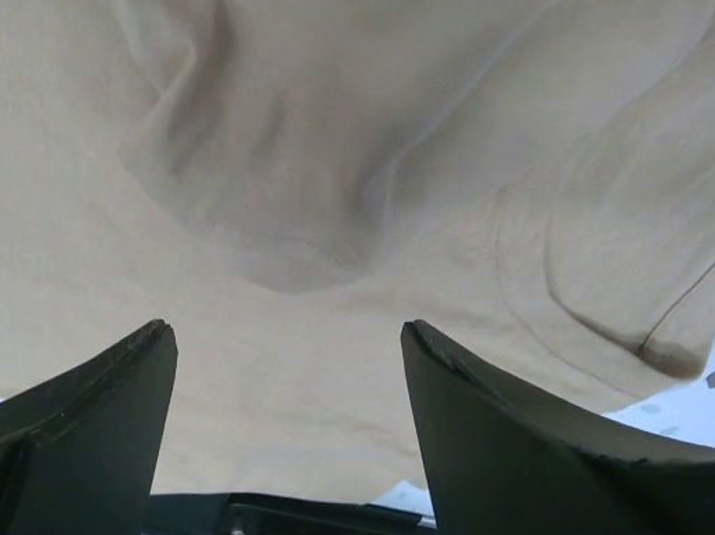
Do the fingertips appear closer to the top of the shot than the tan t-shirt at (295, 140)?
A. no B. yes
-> A. no
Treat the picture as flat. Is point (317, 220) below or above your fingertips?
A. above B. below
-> A. above
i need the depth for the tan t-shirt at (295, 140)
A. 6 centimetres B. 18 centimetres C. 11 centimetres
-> B. 18 centimetres
